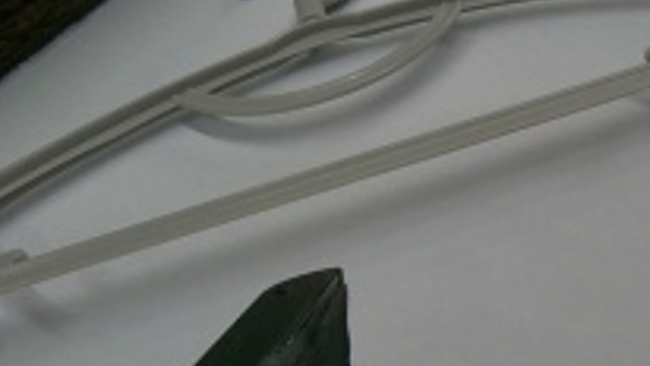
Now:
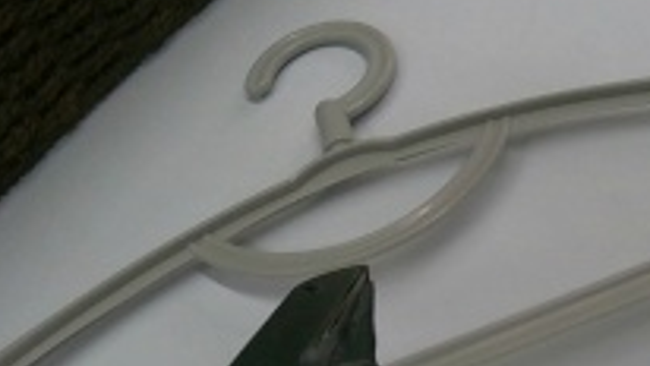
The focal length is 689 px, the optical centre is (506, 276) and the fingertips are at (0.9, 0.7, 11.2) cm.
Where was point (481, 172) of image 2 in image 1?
[435, 37]
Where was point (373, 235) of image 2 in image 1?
[338, 86]
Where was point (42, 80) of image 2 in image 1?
out of view
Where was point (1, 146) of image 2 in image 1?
[15, 19]
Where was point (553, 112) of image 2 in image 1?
out of view
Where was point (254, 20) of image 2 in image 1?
out of view
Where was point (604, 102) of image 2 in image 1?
out of view
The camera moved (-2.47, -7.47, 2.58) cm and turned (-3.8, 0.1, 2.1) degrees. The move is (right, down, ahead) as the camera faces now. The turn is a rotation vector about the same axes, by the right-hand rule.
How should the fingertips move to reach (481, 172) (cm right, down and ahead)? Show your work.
Match in image 1: (435, 37)
Lens distortion: small
Without the rotation = (435, 37) rotated by (3.8, -0.1, -2.1) degrees = (422, -13)
Shift in y = -13 - 172 = -185 px
Pixels from centre = -13 - 276 = -289 px
Depth = (focal length * move down - pixels from centre * move ahead) / shift = (689 * (-7.47) - (-289) * 2.58) / (-185) = (-5146.83 - (-745.62)) / (-185) = -4401.21 / (-185) = 23.8 cm
Right of the camera = (x - centre x) * depth / focal length = (481 - 506) * 23.8 / 689 = -0.9 cm
Down from the camera = (y - centre y) * depth / focal length = (172 - 276) * 23.8 / 689 = -3.6 cm
From the fingertips = (right, down, depth) - fingertips = (-0.9, -3.6, 23.8) - (0.9, 0.7, 11.2) = (-1.8, -4.3, 12.6) cm
Between the fingers? no
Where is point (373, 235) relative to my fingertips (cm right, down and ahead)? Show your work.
Match in image 1: (338, 86)
Lens distortion: small
Without the rotation = (338, 86) rotated by (3.8, -0.1, -2.1) degrees = (325, 42)
Shift in y = 42 - 235 = -193 px
Pixels from centre = 42 - 276 = -234 px
Depth = (focal length * move down - pixels from centre * move ahead) / shift = (689 * (-7.47) - (-234) * 2.58) / (-193) = (-5146.83 - (-603.72)) / (-193) = -4543.11 / (-193) = 23.5 cm
Right of the camera = (x - centre x) * depth / focal length = (373 - 506) * 23.5 / 689 = -4.5 cm
Down from the camera = (y - centre y) * depth / focal length = (235 - 276) * 23.5 / 689 = -1.4 cm
From the fingertips = (right, down, depth) - fingertips = (-4.5, -1.4, 23.5) - (0.9, 0.7, 11.2) = (-5.4, -2.1, 12.3) cm
Between the fingers? no
